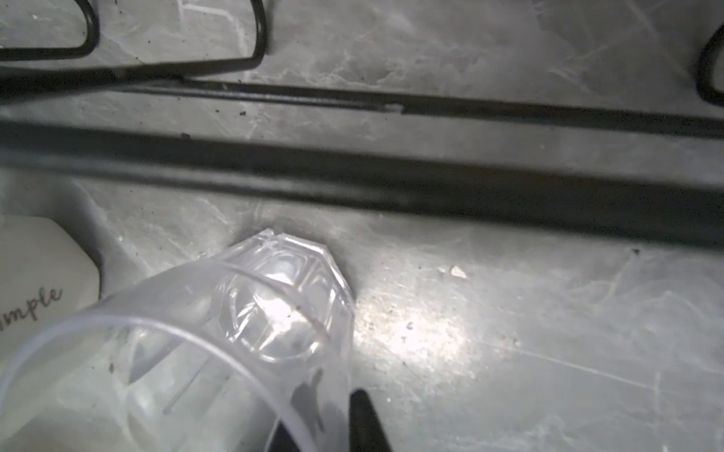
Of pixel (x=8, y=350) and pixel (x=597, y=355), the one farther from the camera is pixel (x=597, y=355).
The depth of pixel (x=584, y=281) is 153 millimetres.
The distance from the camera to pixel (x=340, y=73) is 140 millimetres.
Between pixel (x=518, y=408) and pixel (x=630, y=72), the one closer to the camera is pixel (x=630, y=72).
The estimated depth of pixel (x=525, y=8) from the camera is 131 millimetres.
